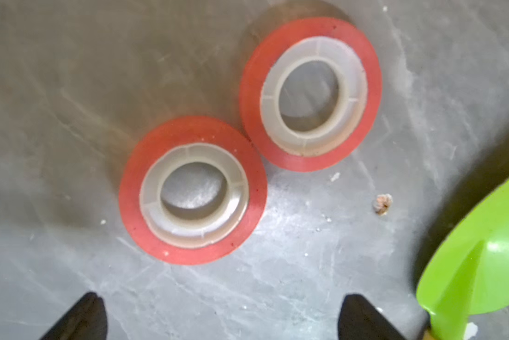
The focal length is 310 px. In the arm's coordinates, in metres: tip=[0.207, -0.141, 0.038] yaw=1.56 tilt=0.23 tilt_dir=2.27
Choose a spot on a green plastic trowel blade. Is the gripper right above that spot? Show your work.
Green plastic trowel blade: at (506, 241)
Spot straight below the gripper: (205, 251)
Gap right in the image ≈ 0.150 m
Gap up in the image ≈ -0.016 m (measured in the arm's xy plane; from this camera angle, the point appears above the landing spot)
Image right, in the arm's axes = (cos(yaw), sin(yaw)) = (cos(1.56), sin(1.56)) = (0.011, 1.000)
Image up, in the arm's axes = (-sin(yaw), cos(yaw)) = (-1.000, 0.011)
Move = gap right · image right + gap up · image up = 0.150 · (0.011, 1.000) + (-0.016) · (-1.000, 0.011) = (0.018, 0.150) m
Target = tip + move = (0.207, -0.141) + (0.018, 0.150) = (0.225, 0.009) m
Length of the move = √(0.018² + 0.150²) = 0.151 m
Lined up (within 0.02 m)? 0.151 ≥ 0.02, so no
